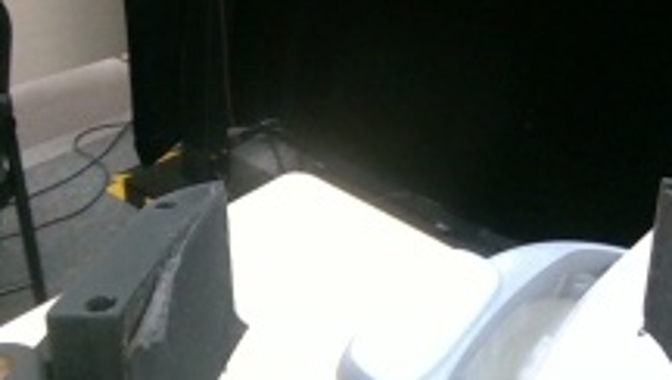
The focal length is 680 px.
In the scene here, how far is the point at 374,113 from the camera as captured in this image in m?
1.614

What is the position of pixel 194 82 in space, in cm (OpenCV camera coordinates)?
(-34.9, -26.9, 171.1)

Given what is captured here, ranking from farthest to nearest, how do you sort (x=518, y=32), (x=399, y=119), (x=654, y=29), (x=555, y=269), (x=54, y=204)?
1. (x=54, y=204)
2. (x=399, y=119)
3. (x=518, y=32)
4. (x=654, y=29)
5. (x=555, y=269)

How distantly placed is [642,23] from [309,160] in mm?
981

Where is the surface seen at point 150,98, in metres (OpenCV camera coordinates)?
(-0.448, -0.225, 1.681)

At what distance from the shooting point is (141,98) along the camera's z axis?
5.469 ft

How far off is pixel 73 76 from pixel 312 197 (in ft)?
4.692

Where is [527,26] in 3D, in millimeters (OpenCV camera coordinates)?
(363, -309, 1252)

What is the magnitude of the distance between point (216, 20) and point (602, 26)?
89.2cm

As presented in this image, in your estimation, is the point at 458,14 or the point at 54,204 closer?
the point at 458,14

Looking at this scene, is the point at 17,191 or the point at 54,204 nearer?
the point at 17,191

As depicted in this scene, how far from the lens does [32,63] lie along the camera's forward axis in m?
1.778

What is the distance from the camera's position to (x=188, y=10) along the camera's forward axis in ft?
5.192

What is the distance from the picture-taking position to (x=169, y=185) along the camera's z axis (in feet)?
6.208

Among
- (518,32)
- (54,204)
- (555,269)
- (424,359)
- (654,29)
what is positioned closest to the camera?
(424,359)

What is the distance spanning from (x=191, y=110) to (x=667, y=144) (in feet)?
3.744

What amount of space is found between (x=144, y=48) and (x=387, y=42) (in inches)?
22.10

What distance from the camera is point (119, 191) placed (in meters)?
1.883

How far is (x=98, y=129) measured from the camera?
2065 millimetres

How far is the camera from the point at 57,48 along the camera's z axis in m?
1.809

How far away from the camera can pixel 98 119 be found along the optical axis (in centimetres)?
204.6

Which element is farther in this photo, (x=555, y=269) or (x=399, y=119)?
(x=399, y=119)

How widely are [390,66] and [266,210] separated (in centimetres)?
92.1
